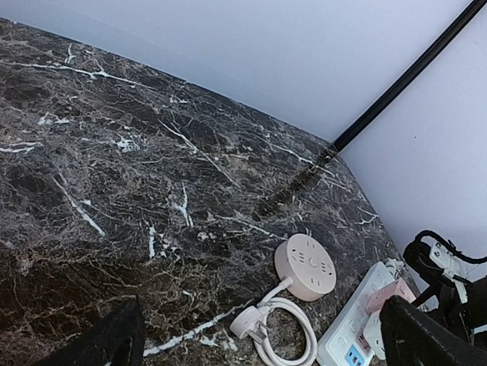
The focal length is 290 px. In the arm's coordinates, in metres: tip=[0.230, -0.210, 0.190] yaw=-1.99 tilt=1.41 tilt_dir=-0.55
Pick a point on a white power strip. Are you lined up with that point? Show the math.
White power strip: pixel (343, 347)
Spot straight below the gripper: below the image
Gap right in the image: about 0.248 m
Gap up in the image: about 0.071 m
Image right, in the arm's axes = (cos(yaw), sin(yaw)) = (cos(-1.99), sin(-1.99)) = (-0.407, -0.913)
Image up, in the arm's axes = (-sin(yaw), cos(yaw)) = (0.913, -0.407)
Move = gap right * image right + gap up * image up = 0.248 * (-0.407, -0.913) + 0.071 * (0.913, -0.407) = (-0.036, -0.255) m
Target = tip + move = (0.230, -0.210) + (-0.036, -0.255) = (0.194, -0.465) m
Distance to move = sqrt((-0.036)^2 + (-0.255)^2) = 0.258 m
Lined up (within 0.02 m)? 0.258 >= 0.02, so no
